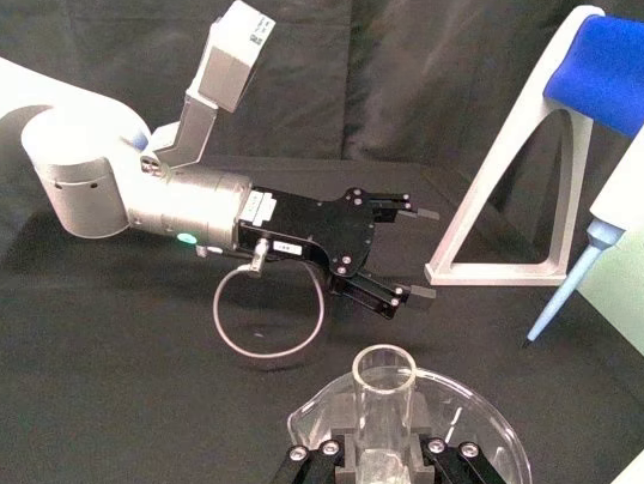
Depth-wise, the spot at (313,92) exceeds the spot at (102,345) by 0.353 m.
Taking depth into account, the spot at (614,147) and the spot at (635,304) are 0.268 m apart.
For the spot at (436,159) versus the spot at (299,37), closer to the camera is the spot at (299,37).
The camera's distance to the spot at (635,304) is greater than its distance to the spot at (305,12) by 0.102 m.
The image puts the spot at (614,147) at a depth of 0.760 m.
